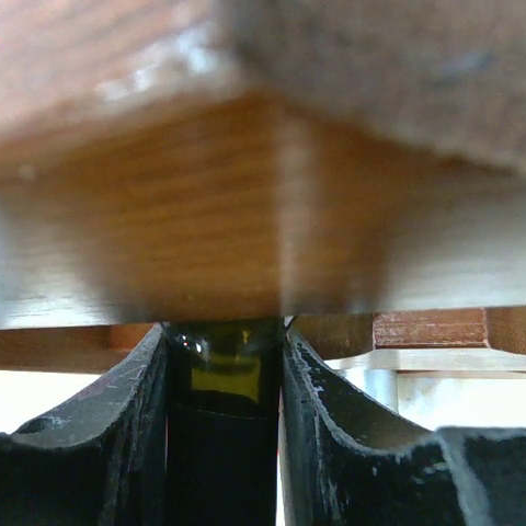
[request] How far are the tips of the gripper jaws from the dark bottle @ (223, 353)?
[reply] 1.6 inches.
